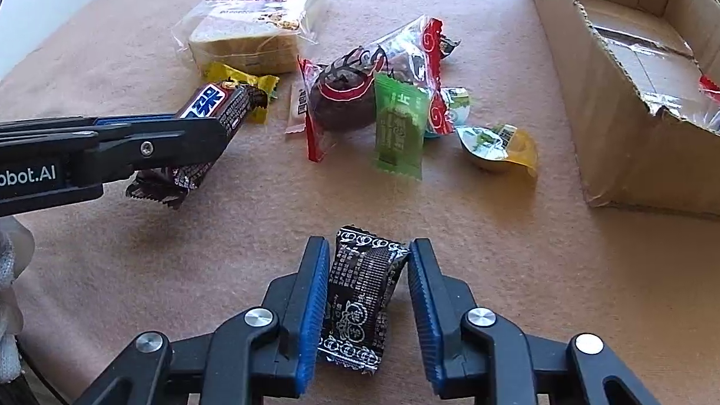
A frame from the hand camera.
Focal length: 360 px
the green packet @ (398, 127) depth (centimeters) = 14.6
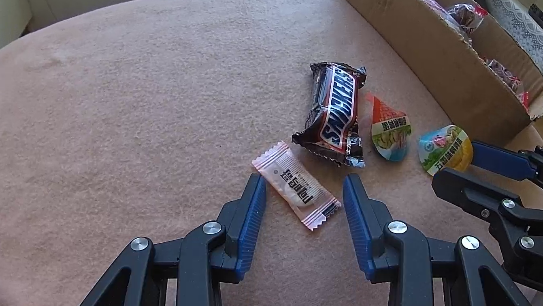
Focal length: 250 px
the yellow egg pack @ (445, 149) depth (centimeters) = 14.8
